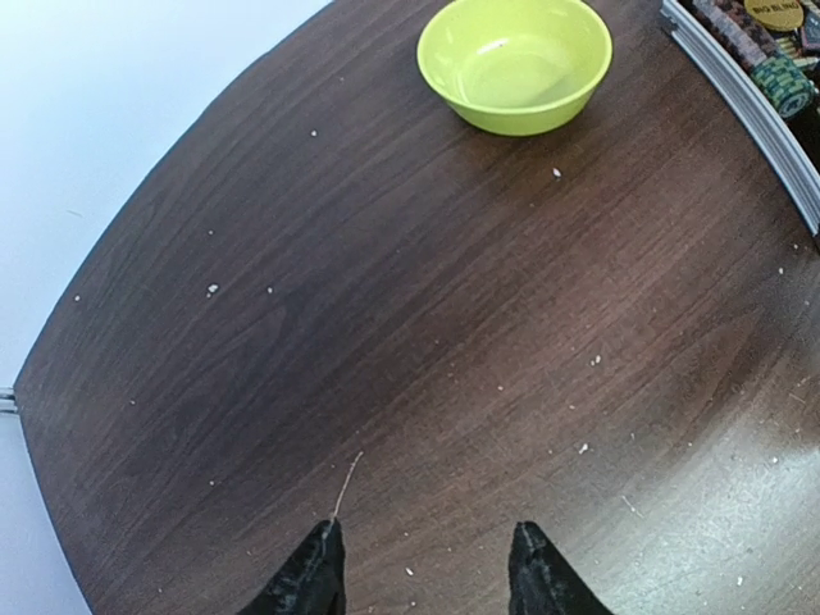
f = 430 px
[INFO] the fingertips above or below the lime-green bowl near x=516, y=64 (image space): below
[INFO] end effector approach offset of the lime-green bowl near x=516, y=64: 23.7 cm
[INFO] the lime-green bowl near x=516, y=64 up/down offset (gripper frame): up: 14.0 cm
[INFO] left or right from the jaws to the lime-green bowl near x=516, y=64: right
